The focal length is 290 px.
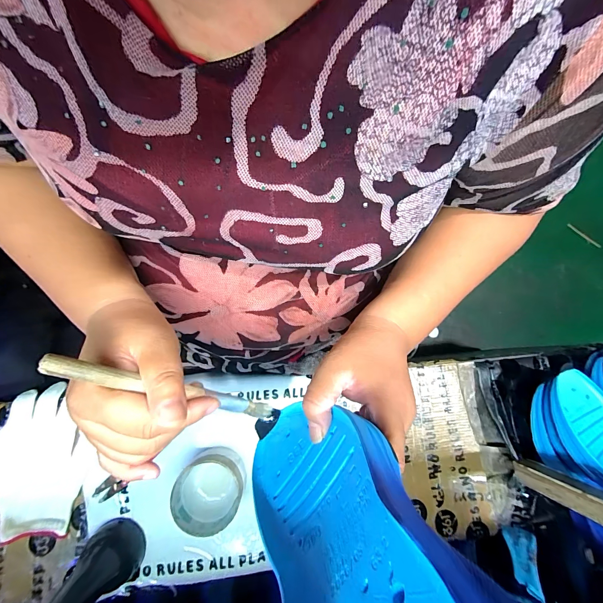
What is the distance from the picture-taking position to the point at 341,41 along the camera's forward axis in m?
0.126

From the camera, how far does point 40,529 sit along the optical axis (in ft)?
1.189

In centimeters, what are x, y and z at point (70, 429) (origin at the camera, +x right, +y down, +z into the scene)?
(-32.0, 17.7, 39.9)

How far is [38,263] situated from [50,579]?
41.5cm

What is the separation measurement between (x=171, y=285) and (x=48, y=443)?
1.085 ft

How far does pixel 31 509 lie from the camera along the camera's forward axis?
369mm

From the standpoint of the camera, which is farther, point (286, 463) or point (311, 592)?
point (286, 463)

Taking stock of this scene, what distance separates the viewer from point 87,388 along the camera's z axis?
16.4 centimetres

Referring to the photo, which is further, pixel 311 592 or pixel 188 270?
pixel 188 270

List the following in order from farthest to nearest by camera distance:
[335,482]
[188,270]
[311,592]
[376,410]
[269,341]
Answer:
1. [269,341]
2. [188,270]
3. [376,410]
4. [335,482]
5. [311,592]

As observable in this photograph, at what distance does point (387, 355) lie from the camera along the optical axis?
217 millimetres

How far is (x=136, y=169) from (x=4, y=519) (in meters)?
0.493

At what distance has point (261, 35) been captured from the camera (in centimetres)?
14.6

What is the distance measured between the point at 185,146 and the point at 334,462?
0.680 ft

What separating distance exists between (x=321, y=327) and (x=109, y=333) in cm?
18.6

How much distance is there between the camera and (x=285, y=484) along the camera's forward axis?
204 mm

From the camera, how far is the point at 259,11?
0.140 m

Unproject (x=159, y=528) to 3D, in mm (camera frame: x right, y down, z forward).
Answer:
(-188, 300, 381)

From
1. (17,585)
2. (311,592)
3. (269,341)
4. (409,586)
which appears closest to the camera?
(409,586)

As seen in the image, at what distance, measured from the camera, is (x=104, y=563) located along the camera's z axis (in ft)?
1.072

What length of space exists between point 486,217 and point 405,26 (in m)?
0.208

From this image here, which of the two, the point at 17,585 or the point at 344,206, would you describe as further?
the point at 17,585

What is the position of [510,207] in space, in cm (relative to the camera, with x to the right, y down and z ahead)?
(18.7, -8.4, 25.7)
